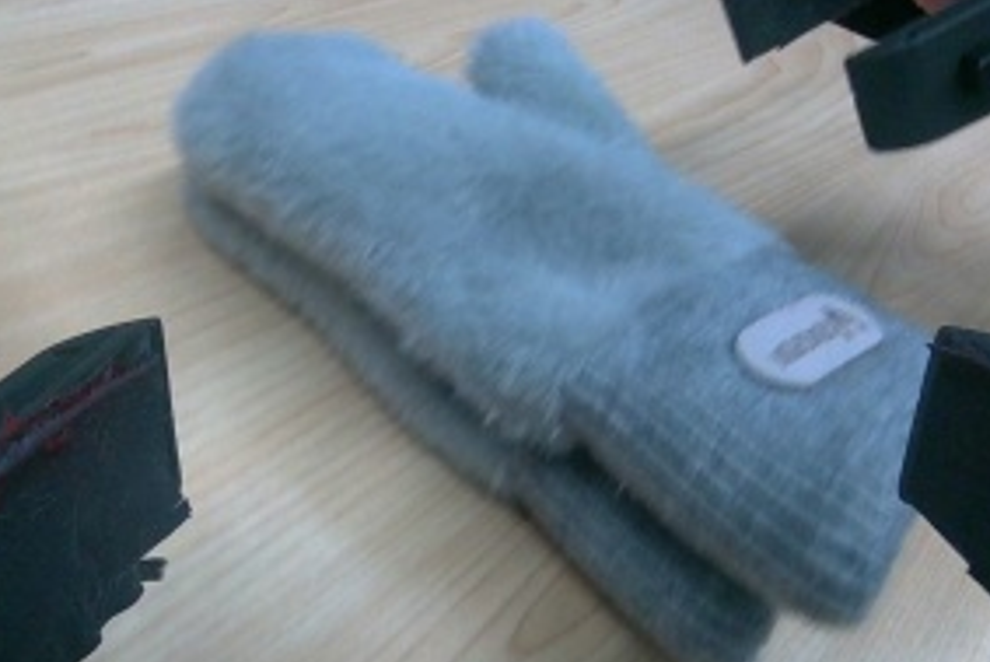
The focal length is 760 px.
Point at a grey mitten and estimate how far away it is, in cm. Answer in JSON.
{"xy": [610, 309], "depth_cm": 16.4}
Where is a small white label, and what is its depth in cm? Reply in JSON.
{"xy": [820, 331], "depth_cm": 15.2}
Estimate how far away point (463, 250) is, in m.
0.179
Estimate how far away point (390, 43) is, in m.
0.357
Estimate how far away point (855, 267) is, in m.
0.282
